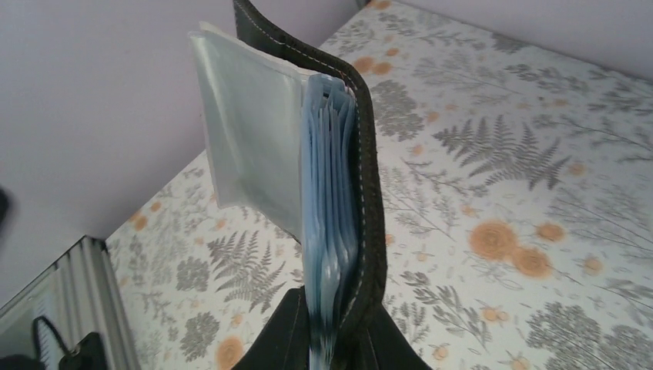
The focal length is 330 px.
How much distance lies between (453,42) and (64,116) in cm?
61.5

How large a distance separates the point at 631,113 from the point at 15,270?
3.155 feet

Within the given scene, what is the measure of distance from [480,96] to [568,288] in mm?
263

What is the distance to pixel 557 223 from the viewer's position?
1.121ft

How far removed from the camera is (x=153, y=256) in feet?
1.774

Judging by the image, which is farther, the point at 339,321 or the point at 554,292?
the point at 554,292

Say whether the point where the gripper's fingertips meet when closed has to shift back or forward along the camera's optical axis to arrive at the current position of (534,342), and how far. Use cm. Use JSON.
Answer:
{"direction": "forward", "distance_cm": 20.6}

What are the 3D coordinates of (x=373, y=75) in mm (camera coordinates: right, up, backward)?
(75, 188, -550)

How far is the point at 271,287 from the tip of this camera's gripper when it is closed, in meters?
0.358

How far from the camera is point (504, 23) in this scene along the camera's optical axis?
0.476 meters

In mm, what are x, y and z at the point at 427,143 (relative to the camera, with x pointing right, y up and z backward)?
(135, 60, -447)

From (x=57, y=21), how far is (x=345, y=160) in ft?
1.794

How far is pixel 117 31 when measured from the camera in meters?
0.479

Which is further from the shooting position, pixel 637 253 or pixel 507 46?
pixel 507 46

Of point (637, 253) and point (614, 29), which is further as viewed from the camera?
point (614, 29)

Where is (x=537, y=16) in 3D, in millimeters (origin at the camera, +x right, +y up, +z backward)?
(276, 225, -429)

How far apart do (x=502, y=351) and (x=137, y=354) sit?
0.467 metres

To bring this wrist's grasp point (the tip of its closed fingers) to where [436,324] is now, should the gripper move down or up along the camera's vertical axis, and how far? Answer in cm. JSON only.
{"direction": "down", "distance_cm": 10.7}

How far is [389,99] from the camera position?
0.511m

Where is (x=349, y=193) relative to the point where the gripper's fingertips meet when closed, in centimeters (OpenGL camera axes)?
(0.4, 3.3, 0.8)

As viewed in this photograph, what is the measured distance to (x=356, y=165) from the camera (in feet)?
0.289

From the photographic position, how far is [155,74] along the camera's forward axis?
54.0cm

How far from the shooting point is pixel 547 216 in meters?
0.348

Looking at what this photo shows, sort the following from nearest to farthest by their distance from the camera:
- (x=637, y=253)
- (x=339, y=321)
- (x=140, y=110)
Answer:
(x=339, y=321), (x=637, y=253), (x=140, y=110)

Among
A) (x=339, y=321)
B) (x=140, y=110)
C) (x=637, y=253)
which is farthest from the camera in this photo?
(x=140, y=110)

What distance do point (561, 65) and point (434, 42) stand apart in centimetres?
18.5

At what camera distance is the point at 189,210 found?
1.842ft
